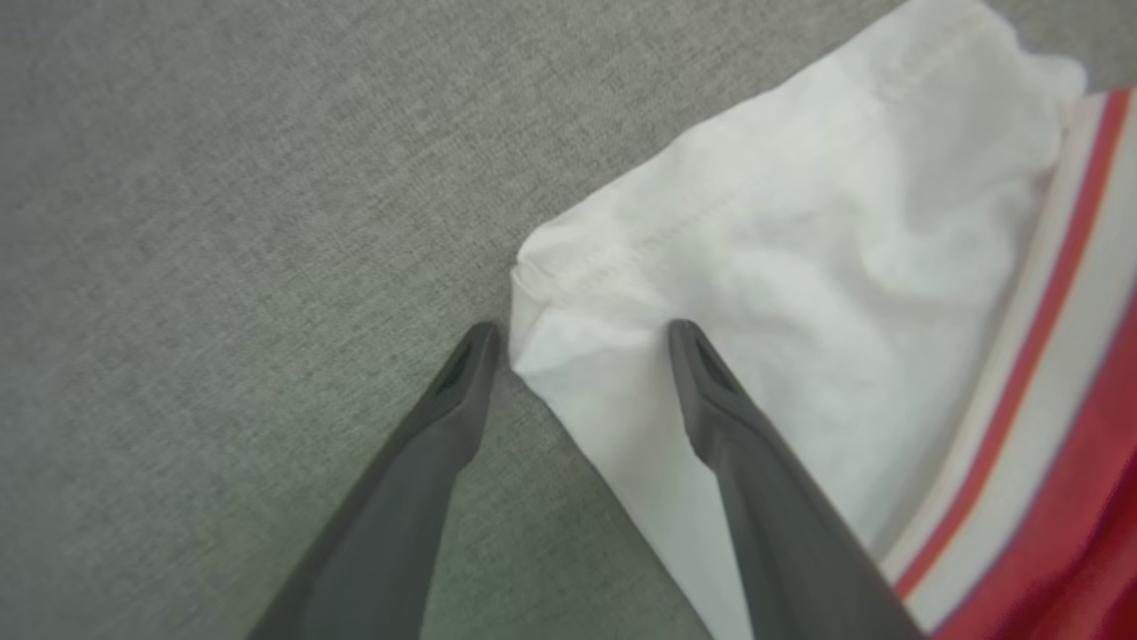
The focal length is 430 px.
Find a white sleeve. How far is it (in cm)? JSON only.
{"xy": [764, 259], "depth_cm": 9.3}
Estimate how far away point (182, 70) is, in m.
0.089
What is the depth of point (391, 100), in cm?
9.0
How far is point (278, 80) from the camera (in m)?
0.090
